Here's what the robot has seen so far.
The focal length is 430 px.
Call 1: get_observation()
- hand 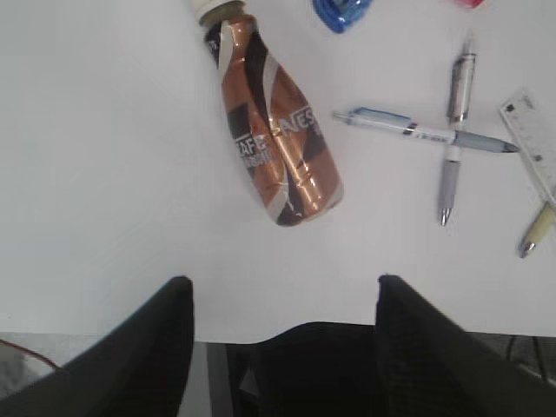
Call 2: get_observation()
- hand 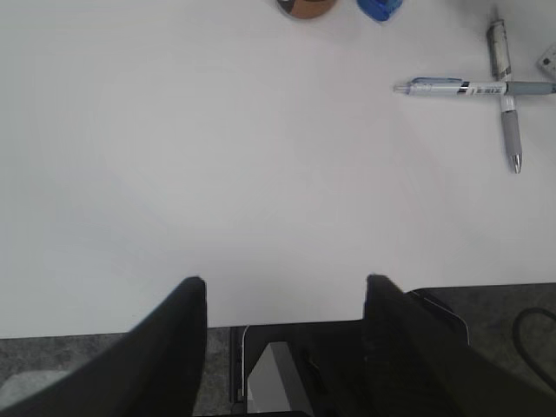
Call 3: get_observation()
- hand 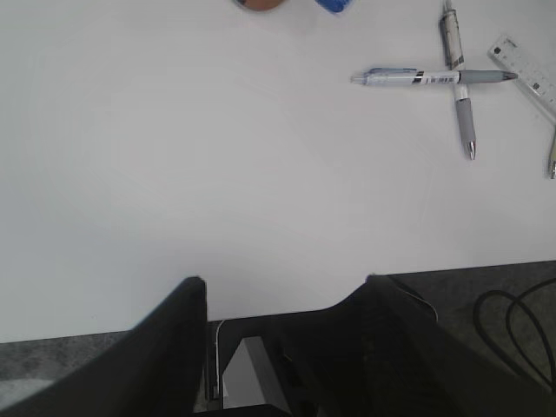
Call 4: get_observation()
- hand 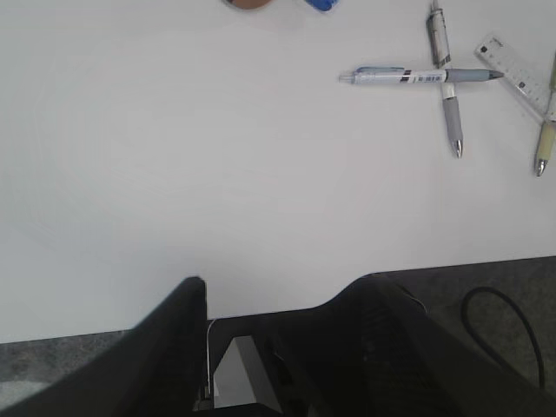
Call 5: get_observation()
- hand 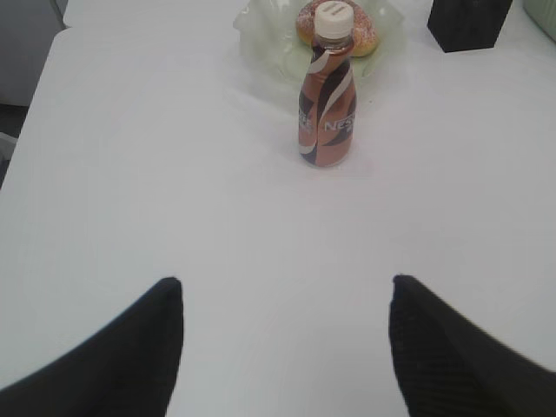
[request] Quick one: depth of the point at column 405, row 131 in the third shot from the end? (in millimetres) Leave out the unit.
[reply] 385
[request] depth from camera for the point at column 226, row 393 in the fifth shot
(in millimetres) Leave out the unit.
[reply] 324
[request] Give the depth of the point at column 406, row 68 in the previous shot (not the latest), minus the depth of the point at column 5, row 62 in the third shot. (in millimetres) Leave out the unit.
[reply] 74
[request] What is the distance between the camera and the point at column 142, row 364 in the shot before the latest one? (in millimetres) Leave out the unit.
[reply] 76
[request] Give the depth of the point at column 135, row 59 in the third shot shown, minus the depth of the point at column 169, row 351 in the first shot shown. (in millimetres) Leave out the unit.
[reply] 242
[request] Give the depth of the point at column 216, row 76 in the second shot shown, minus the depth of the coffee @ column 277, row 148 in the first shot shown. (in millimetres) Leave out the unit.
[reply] 80
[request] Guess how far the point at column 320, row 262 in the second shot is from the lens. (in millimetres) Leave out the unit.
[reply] 355
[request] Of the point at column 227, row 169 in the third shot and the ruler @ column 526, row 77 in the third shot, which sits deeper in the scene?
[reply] ruler @ column 526, row 77 in the third shot
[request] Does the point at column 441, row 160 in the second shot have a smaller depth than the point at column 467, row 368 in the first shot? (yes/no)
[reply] No
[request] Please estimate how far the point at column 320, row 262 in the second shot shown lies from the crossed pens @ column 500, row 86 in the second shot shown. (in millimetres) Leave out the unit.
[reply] 217
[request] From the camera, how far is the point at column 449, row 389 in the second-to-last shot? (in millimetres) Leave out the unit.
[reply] 68
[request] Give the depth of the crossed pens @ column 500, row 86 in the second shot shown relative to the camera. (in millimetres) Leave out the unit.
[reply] 371
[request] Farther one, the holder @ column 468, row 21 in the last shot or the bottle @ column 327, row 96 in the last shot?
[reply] holder
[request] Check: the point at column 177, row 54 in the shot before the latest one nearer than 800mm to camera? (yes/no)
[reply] Yes
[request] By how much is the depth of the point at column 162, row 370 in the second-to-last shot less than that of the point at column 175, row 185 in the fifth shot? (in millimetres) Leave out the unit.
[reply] 373
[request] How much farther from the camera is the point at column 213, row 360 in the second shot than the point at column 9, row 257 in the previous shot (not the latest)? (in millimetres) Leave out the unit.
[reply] 778
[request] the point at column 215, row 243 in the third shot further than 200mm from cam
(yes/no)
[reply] Yes
